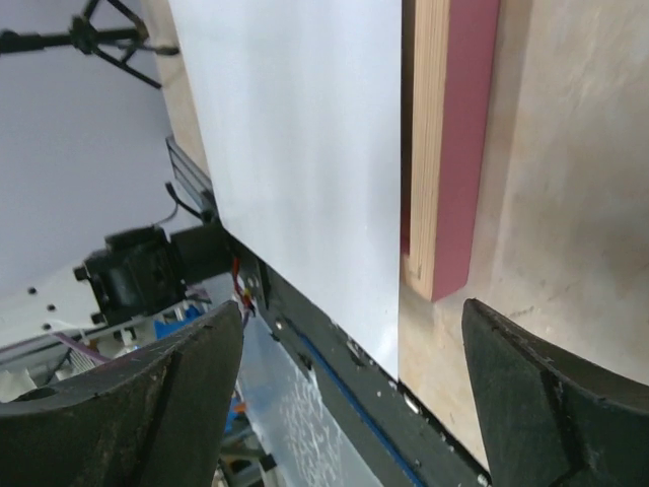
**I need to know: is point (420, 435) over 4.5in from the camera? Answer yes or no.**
Yes

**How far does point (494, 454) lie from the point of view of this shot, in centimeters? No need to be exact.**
11cm

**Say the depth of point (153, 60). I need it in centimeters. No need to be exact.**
64cm

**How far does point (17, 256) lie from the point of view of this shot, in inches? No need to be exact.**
28in

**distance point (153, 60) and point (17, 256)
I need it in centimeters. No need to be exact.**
37cm

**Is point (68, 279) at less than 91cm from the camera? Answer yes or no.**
Yes

